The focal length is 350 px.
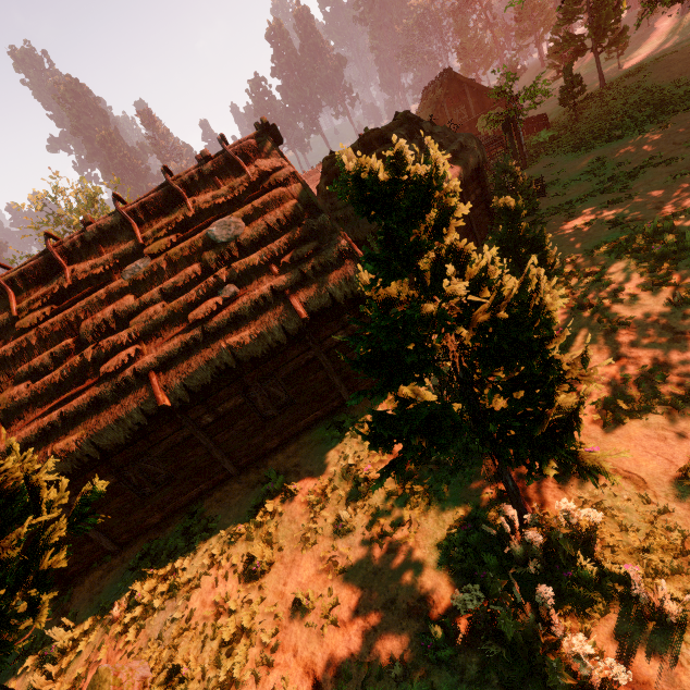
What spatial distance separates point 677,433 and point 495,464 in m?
3.43

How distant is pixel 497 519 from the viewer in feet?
20.2

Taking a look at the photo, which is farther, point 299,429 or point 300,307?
point 299,429

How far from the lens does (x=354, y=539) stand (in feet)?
23.4

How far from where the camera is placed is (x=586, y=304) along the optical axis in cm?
958

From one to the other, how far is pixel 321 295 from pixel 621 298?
7893 mm

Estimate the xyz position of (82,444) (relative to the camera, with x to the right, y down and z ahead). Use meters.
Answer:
(-6.42, 2.43, 8.53)

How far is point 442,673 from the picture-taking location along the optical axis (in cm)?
479

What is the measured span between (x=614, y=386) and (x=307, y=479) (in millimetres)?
7250

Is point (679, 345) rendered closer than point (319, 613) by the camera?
No

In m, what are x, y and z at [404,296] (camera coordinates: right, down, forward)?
(0.80, -0.66, 4.73)

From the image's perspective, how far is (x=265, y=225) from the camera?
31.9 ft

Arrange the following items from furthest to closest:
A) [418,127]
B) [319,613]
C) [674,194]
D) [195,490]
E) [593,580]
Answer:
[418,127] > [674,194] > [195,490] > [319,613] > [593,580]

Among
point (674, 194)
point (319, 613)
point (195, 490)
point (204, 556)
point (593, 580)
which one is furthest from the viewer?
point (674, 194)

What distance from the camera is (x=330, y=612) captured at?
20.1ft

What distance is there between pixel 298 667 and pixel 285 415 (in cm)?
568

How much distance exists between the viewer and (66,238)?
34.5 feet

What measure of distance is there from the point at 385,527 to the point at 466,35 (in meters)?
77.4

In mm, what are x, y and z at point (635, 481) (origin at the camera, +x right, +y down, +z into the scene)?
(4709, 2216, 5644)

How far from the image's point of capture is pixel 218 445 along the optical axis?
999 centimetres

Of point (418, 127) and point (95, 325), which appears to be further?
point (418, 127)

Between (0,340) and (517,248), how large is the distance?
1454 cm

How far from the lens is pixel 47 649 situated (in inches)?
319
